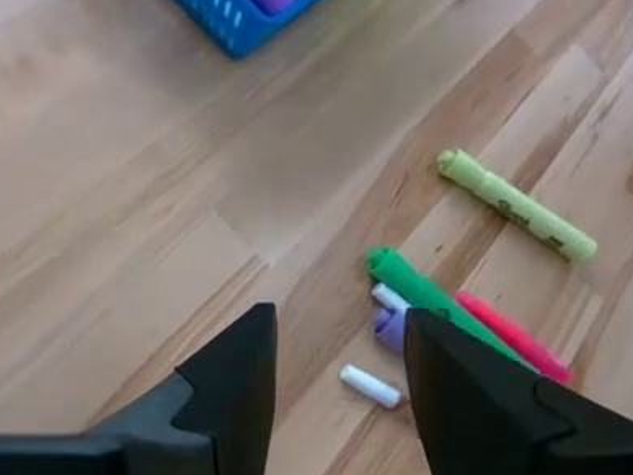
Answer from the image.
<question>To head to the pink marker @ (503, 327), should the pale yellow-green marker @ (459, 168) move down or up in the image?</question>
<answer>down</answer>
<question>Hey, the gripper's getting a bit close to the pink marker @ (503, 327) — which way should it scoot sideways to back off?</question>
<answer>left</answer>
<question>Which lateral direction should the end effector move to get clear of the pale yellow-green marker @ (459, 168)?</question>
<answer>left</answer>
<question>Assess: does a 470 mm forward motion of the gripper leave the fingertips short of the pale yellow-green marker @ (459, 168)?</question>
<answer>no</answer>
